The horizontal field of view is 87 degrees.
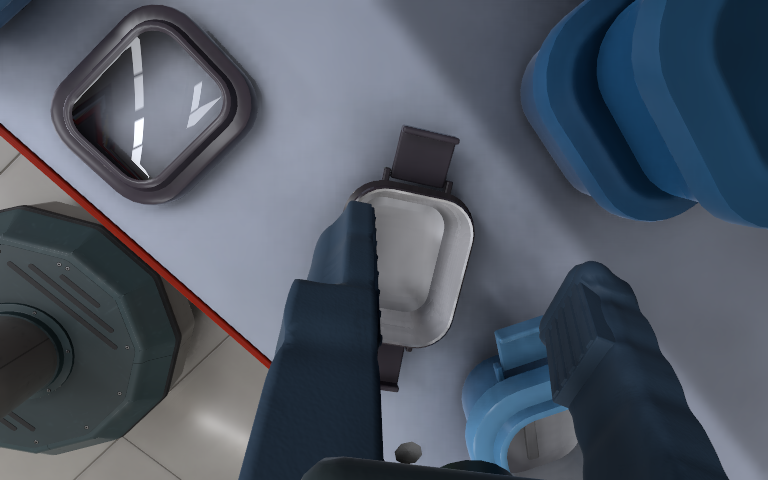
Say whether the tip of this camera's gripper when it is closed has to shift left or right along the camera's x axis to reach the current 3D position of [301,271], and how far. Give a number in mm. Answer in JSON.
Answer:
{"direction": "left", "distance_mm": 37}

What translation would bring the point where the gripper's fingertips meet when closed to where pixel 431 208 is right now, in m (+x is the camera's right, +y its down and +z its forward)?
(0.031, -0.017, 0.056)

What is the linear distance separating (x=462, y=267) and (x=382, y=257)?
0.146ft

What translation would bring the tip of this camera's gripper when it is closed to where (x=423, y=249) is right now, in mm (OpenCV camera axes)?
(27, 4, 61)

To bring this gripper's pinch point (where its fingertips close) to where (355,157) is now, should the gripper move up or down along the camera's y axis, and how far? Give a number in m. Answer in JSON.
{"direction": "up", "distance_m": 0.043}

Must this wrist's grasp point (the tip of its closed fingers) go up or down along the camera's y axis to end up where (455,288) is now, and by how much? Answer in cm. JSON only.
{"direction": "down", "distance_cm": 2.2}

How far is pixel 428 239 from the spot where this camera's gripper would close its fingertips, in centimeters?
6.7

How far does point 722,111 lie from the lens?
0.12m

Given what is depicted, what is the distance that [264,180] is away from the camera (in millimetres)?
200

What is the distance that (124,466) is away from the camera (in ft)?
3.45

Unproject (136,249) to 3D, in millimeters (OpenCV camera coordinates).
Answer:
(-123, 5, 200)

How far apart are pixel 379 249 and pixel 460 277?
0.151 ft

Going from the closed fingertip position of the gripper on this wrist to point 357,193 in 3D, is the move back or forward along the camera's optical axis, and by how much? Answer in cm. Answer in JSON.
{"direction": "forward", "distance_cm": 3.1}

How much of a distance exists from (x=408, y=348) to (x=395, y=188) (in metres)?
0.08

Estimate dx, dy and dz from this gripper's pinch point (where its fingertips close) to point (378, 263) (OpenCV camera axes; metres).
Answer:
(0.004, 0.011, 0.061)

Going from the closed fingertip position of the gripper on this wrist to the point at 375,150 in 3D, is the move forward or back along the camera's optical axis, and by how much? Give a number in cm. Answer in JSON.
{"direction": "forward", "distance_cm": 5.2}

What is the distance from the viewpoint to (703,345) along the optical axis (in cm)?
24.5

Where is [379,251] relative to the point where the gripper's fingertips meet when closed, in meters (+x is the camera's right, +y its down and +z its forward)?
(0.004, 0.005, 0.059)

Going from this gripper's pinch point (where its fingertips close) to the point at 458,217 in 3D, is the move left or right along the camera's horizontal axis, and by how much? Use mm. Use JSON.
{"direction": "right", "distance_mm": 42}

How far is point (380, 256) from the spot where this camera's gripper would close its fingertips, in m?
0.06
